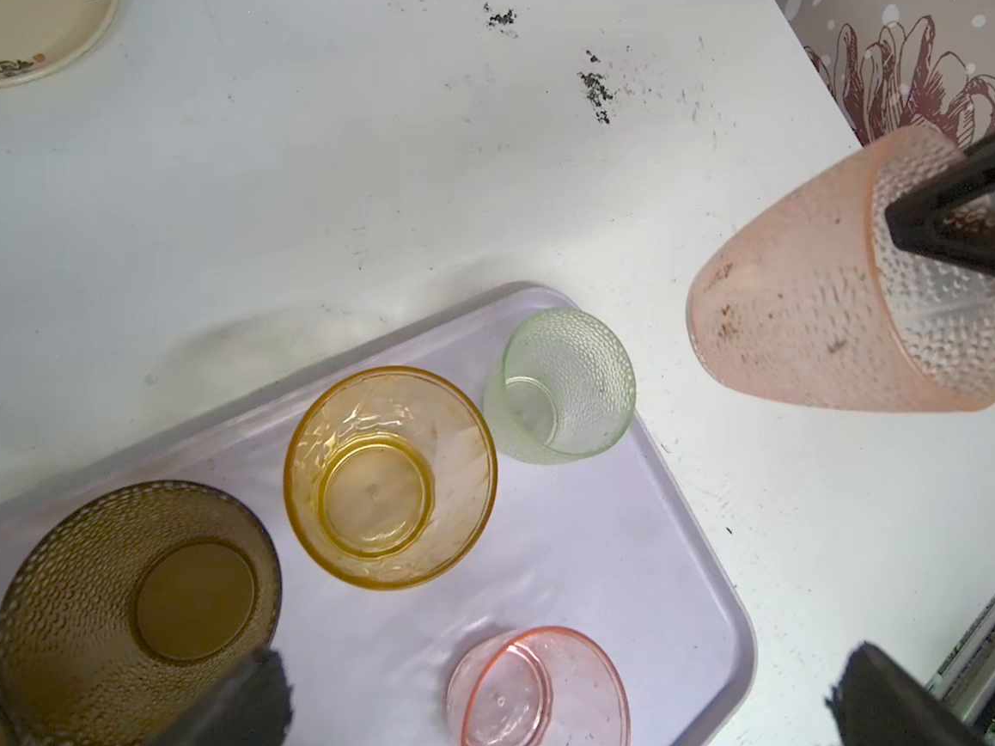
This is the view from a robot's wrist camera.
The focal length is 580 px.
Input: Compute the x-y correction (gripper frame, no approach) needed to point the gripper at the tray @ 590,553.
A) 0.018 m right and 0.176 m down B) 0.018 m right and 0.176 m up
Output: A
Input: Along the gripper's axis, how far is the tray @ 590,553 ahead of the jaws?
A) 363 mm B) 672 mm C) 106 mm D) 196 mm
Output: D
